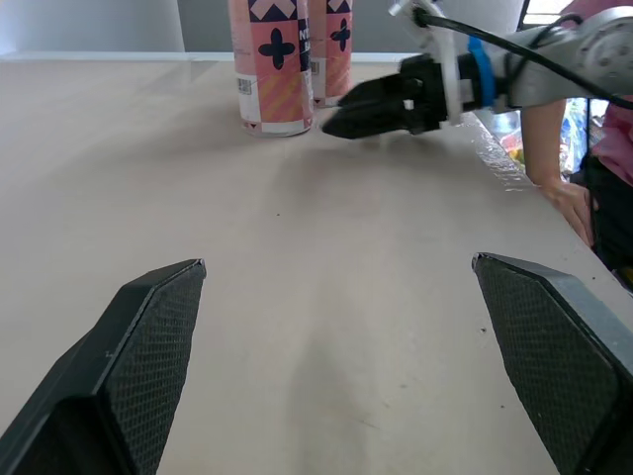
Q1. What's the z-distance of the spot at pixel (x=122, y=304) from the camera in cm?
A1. 7.1 cm

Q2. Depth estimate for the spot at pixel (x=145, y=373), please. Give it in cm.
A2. 6.7 cm

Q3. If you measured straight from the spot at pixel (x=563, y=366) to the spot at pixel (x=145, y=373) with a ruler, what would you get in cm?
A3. 7.3 cm

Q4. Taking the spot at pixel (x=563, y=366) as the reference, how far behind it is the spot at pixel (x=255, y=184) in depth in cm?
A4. 24.6 cm

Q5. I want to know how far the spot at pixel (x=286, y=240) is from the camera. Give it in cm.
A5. 24.8 cm

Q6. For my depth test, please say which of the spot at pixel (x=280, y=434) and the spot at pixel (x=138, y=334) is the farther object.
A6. the spot at pixel (x=280, y=434)

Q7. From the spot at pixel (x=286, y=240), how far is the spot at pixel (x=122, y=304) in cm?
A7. 17.8 cm

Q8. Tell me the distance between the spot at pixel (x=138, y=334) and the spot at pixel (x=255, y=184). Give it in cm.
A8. 25.5 cm

